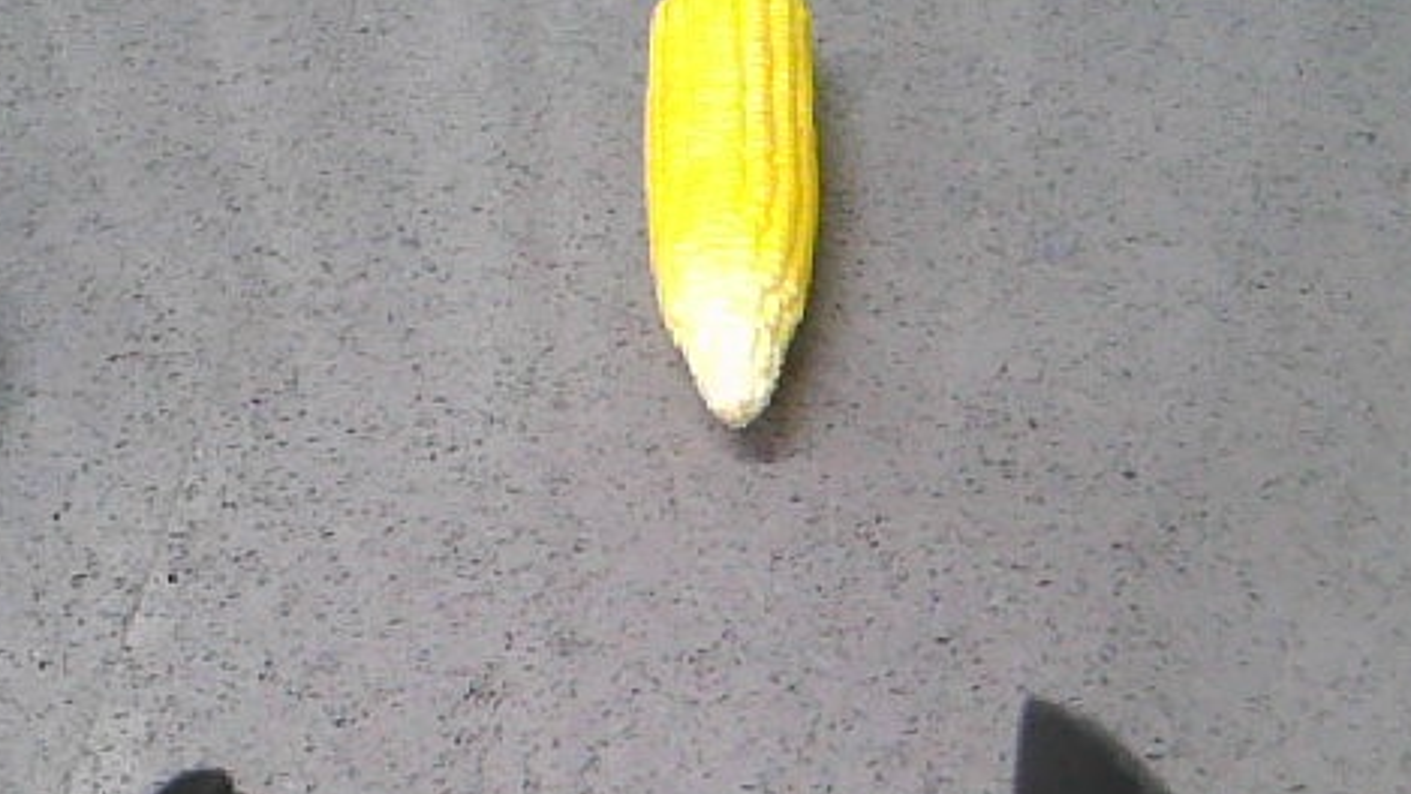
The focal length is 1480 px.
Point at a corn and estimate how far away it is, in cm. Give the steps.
Pixel: (729, 73)
Edges: (648, 187), (816, 187)
Apparent size = 816 - 648 = 168 px
Actual size ~ 4.5 cm
Distance = focal length * actual size / apparent size = 1480 * 4.5 / 168 = 39.6 cm
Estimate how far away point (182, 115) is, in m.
0.486
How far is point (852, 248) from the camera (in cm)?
43.1
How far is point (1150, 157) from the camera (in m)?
0.456
